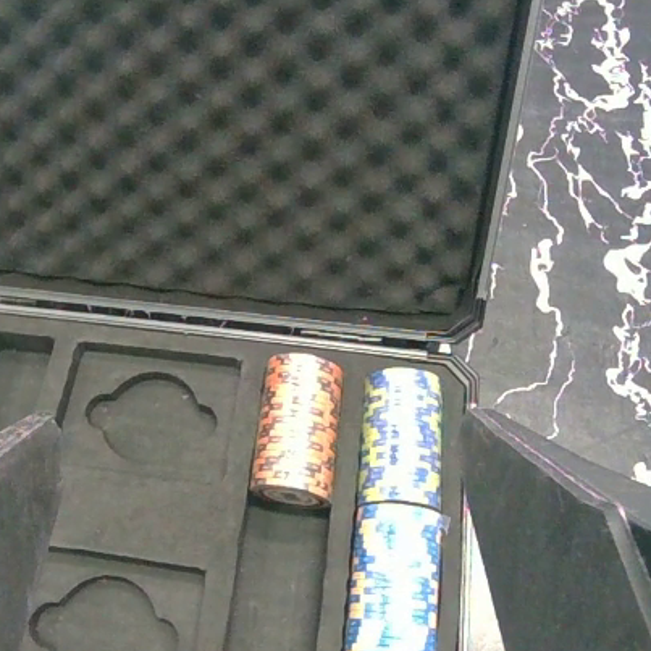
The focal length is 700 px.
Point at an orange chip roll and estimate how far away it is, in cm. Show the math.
Pixel: (306, 382)
Edge pixels: (259, 425), (336, 434)
Size in the image = √((336 − 259)² + (434 − 425)²) = 78 px
Physical size ≈ 3.7 cm
Depth = focal length × physical size ÷ size in the image = 700 × 3.7 ÷ 78 = 33.2 cm
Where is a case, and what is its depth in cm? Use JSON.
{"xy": [191, 125], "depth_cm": 35.8}
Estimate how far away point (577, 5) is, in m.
0.538
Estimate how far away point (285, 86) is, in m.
0.346
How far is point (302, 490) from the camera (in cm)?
32.2
